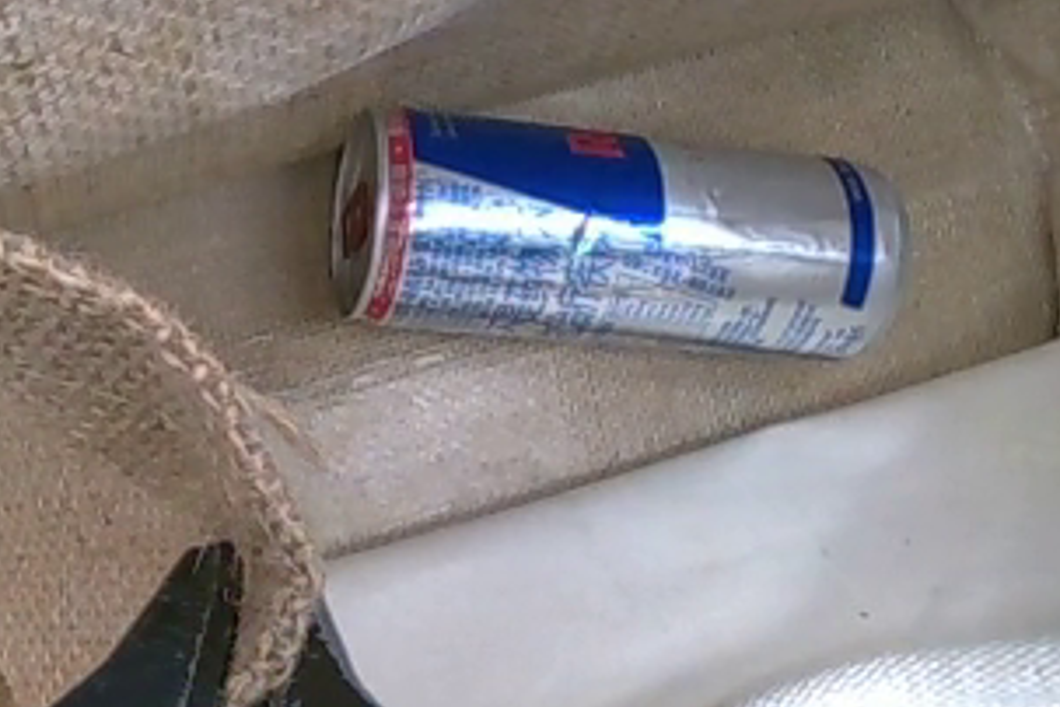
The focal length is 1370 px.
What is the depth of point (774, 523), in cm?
36.5
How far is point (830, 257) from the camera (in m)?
0.324
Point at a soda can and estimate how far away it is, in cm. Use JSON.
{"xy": [613, 232], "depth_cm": 31.4}
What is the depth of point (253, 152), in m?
0.329
